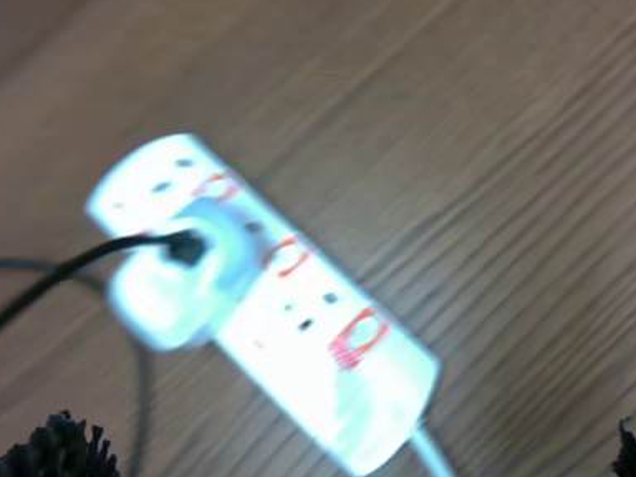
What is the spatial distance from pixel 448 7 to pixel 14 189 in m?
0.282

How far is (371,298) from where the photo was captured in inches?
11.12

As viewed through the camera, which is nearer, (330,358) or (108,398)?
(330,358)

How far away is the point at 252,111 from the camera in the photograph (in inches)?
12.68

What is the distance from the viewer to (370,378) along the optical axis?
251 millimetres

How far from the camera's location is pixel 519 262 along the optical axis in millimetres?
268

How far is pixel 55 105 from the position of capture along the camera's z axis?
0.354 meters

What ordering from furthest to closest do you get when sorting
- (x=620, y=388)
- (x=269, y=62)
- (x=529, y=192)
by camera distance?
(x=269, y=62) → (x=529, y=192) → (x=620, y=388)

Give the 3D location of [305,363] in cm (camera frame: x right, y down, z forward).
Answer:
(-0.5, 6.0, 25.9)

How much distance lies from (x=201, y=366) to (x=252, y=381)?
0.099 ft

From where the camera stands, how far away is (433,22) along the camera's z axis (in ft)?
1.010

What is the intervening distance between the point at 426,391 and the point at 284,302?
0.266ft

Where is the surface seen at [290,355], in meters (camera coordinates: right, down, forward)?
(-0.012, 0.057, 0.262)

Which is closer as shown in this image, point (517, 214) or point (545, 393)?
point (545, 393)

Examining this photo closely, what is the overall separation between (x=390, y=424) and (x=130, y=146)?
0.222 m

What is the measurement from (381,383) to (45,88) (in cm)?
27.9

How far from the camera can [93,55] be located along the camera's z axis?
0.356 metres

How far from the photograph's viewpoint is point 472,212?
0.917 feet

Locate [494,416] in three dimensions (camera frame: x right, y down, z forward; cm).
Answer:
(8.8, 8.8, 25.6)

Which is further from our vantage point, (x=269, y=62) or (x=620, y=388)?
(x=269, y=62)

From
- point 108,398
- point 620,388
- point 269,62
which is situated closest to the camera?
point 620,388

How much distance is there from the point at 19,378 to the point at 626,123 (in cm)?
36.4

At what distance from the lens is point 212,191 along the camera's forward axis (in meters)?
0.292
